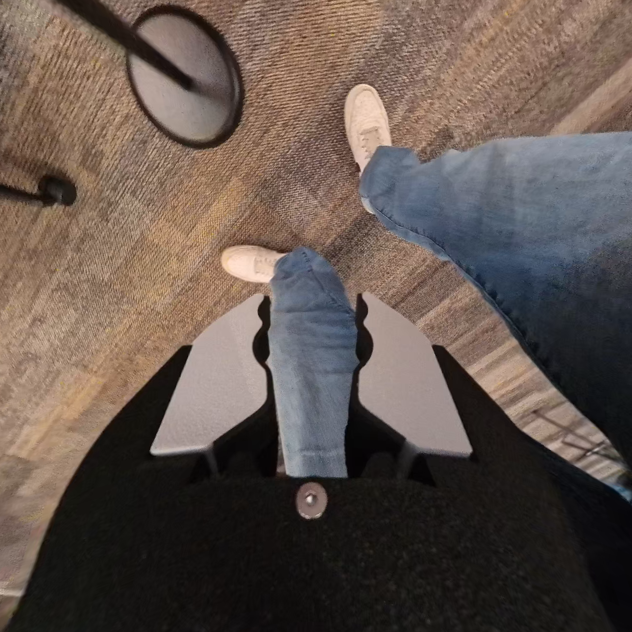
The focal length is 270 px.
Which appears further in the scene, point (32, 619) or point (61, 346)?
point (61, 346)

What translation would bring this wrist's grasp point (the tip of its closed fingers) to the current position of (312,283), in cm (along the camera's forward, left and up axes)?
(35.9, 0.6, 5.1)

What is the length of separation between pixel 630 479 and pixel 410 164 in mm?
3365

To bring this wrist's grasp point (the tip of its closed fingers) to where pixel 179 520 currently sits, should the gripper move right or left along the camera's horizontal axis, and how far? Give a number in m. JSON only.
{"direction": "left", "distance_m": 0.022}

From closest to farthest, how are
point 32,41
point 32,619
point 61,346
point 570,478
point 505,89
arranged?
point 32,619
point 570,478
point 32,41
point 505,89
point 61,346

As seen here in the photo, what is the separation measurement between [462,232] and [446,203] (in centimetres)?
6.7

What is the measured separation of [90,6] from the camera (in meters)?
0.26

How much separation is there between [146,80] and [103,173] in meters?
0.24

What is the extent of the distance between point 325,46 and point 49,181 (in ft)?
2.37

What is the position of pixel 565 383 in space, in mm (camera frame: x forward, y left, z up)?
(269, -252, -69)

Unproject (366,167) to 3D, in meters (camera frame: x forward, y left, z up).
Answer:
(0.683, -0.129, 0.384)

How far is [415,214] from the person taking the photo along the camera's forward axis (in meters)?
0.50

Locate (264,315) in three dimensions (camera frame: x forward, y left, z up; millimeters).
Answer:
(121, 23, 0)

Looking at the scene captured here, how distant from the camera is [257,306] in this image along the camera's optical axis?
11.3cm

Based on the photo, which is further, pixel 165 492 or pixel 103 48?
pixel 103 48

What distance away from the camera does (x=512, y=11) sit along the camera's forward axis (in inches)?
24.72

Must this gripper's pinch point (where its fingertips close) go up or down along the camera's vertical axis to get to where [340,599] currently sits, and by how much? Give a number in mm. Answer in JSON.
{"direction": "down", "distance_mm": 51}

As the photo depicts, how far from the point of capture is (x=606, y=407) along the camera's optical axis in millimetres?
220

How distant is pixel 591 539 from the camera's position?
0.20 m

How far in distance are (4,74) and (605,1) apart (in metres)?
1.39

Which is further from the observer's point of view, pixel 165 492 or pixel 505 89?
pixel 505 89

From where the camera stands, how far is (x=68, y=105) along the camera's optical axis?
0.60 meters

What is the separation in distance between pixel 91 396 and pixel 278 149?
3.701 ft

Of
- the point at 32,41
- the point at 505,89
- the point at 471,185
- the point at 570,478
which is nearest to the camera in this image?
the point at 570,478

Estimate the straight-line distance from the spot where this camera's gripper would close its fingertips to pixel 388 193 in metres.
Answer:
0.55

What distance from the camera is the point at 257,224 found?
2.604 feet

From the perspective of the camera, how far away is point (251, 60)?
60.5 centimetres
